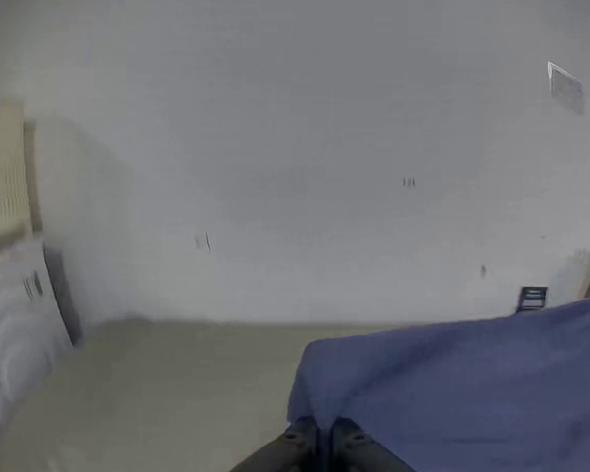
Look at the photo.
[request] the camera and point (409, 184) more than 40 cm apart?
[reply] yep
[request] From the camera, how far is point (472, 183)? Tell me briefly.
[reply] From where the picture was taken, point (472, 183) is about 0.851 m away.
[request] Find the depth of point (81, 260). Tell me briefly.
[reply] Seen from the camera, point (81, 260) lies at a depth of 0.927 m.
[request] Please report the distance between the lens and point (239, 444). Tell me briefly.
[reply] Point (239, 444) appears at a camera distance of 0.469 m.
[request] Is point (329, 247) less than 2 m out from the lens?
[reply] yep
